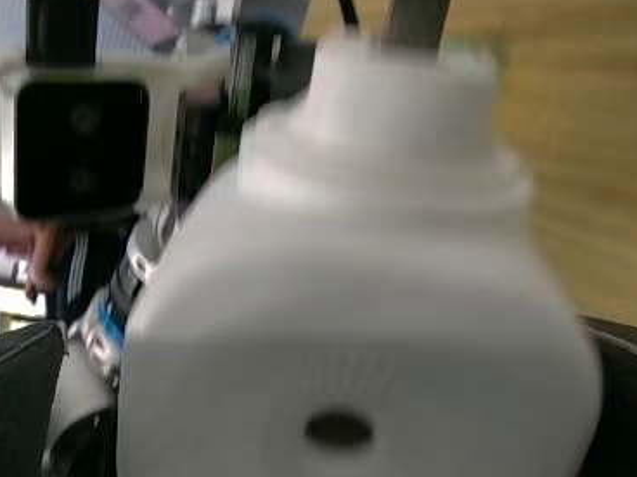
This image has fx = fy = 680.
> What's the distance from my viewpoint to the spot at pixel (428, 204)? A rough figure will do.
roughly 8 centimetres
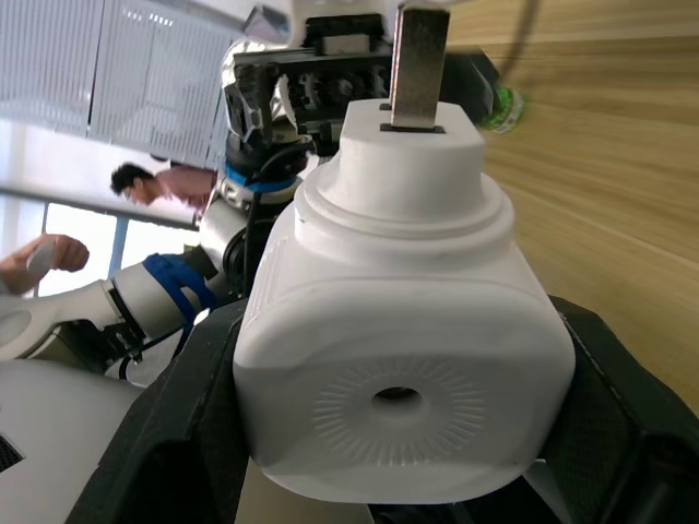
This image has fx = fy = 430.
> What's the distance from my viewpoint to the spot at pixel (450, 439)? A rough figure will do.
roughly 8 centimetres
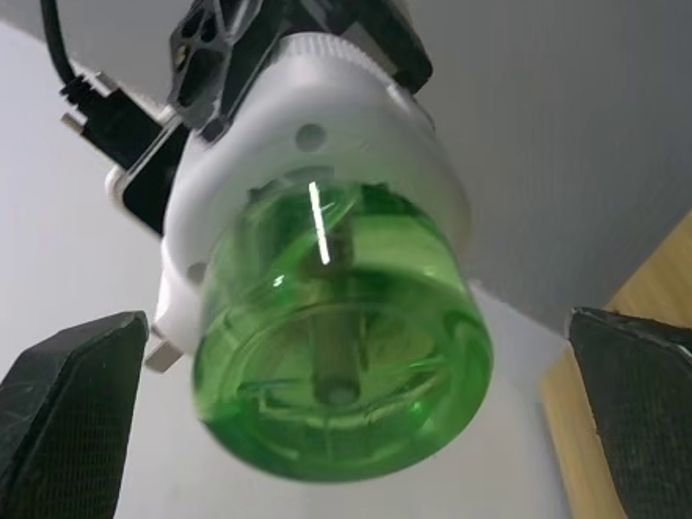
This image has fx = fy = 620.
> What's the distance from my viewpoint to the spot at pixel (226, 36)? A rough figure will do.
roughly 13 centimetres
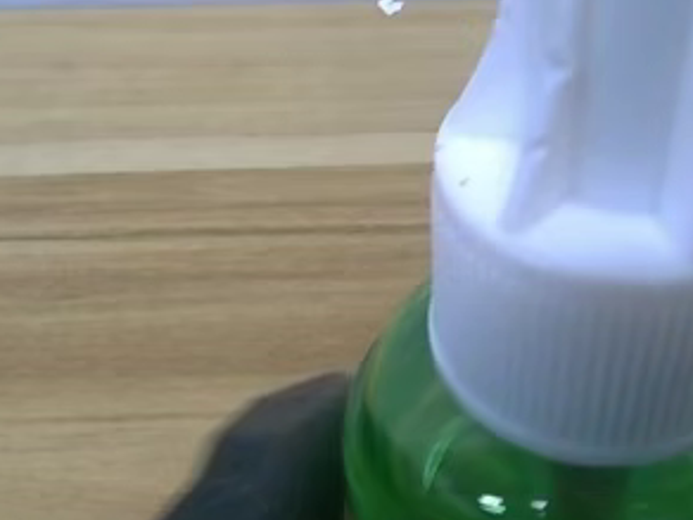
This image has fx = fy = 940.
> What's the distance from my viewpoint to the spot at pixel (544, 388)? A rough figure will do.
roughly 6 centimetres
